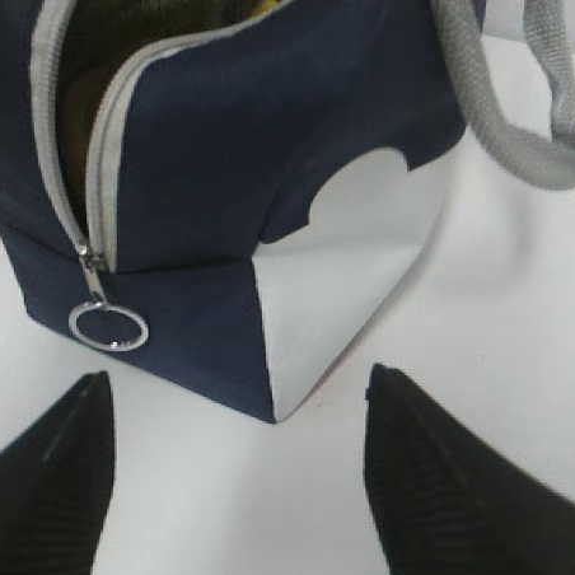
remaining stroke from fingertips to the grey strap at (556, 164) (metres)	0.10
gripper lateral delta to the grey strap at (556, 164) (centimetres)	right: 10
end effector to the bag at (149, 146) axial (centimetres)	6
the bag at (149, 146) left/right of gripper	left
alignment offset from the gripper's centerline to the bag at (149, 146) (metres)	left: 0.02, then up: 0.04
